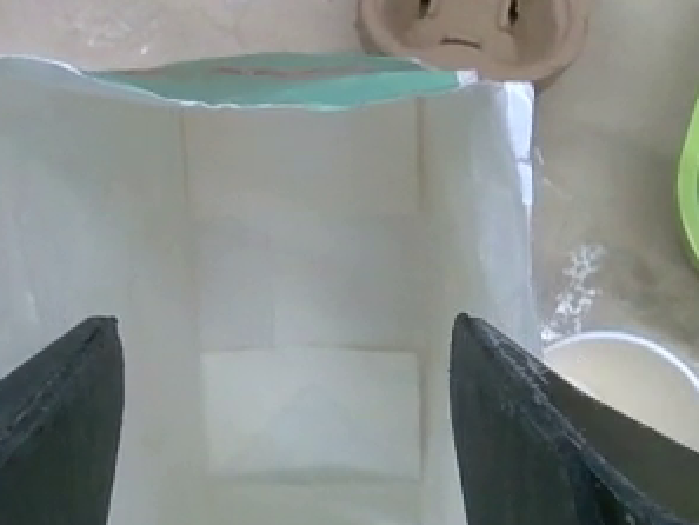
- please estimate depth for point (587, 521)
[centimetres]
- 8.2 cm
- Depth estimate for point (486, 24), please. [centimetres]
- 46.7 cm
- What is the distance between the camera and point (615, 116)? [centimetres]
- 49.1 cm
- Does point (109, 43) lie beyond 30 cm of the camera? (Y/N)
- Y
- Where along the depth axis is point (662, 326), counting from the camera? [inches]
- 18.7 in
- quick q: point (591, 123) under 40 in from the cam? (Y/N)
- Y
